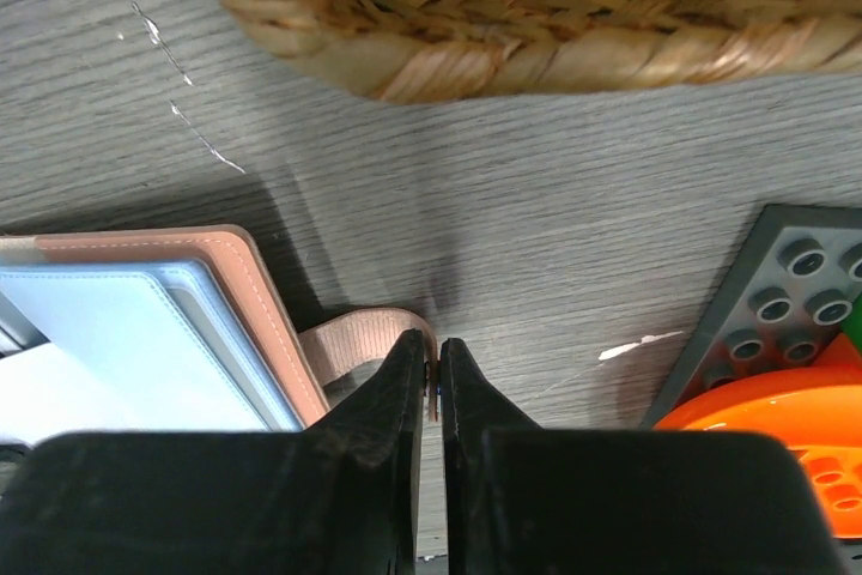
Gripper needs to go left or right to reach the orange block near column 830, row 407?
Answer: Right.
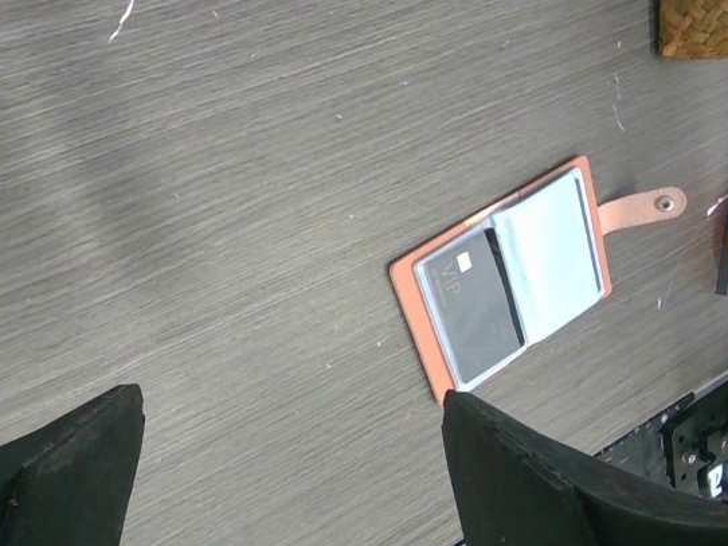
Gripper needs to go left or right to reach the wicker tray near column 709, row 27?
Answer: Right.
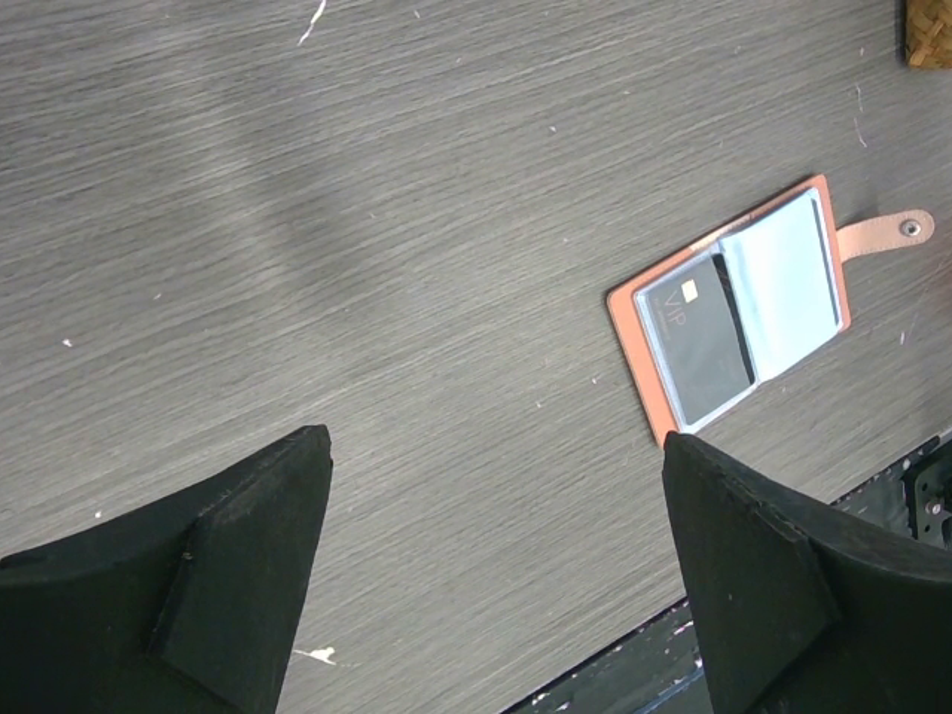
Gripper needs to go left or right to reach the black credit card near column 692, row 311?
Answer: Right.
